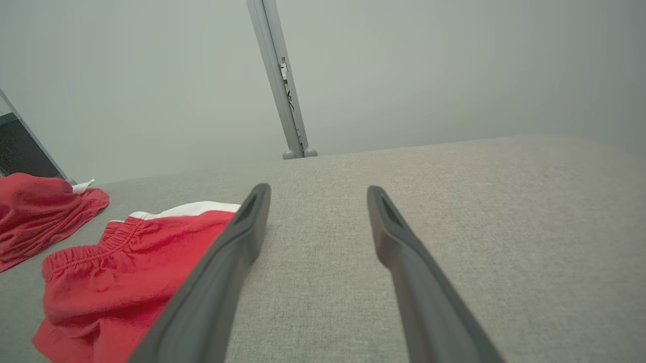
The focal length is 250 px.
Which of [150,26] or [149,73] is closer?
[150,26]

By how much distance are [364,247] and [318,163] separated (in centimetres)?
20.0

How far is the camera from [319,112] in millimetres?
681

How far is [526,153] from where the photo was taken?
326 mm

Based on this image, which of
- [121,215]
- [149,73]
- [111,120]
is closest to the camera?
[121,215]

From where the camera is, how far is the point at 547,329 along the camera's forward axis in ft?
0.503

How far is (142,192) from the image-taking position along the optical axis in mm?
437

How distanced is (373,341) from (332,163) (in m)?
0.266

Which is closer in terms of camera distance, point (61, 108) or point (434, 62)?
point (434, 62)

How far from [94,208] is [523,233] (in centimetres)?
59.0

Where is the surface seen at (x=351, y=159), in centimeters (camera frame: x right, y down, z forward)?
(4.8, -3.3, 39.9)

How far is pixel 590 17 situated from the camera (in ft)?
1.533

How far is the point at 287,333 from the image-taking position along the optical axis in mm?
182

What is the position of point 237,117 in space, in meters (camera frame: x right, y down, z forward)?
(-0.244, -0.184, 0.719)

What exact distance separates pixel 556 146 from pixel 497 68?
31.7 centimetres

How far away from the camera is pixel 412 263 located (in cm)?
7.0

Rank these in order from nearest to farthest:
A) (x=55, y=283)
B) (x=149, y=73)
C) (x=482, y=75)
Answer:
(x=55, y=283)
(x=482, y=75)
(x=149, y=73)

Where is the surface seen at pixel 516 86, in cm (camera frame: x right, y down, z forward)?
(45.9, -22.2, 56.8)

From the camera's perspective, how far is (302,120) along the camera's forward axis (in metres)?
0.704

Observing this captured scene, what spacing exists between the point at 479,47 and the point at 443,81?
0.099 metres

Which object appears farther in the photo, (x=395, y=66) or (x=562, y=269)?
(x=395, y=66)

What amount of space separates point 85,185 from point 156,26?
437 millimetres

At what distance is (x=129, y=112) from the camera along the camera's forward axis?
0.763m
